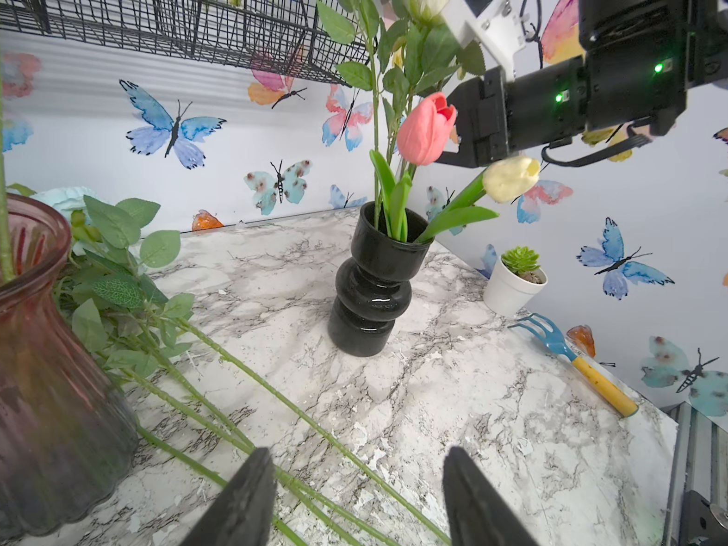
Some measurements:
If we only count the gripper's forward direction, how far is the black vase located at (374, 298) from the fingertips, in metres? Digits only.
0.270
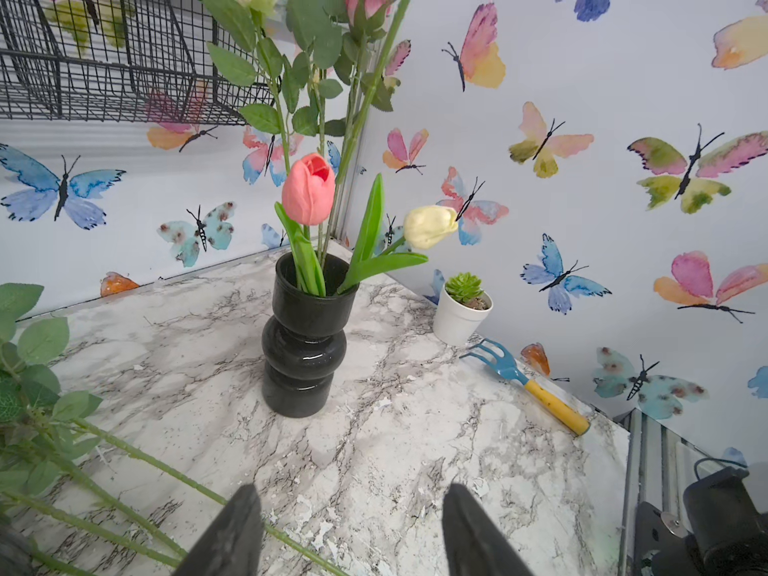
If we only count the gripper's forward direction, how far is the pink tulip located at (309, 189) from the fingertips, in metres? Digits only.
0.154
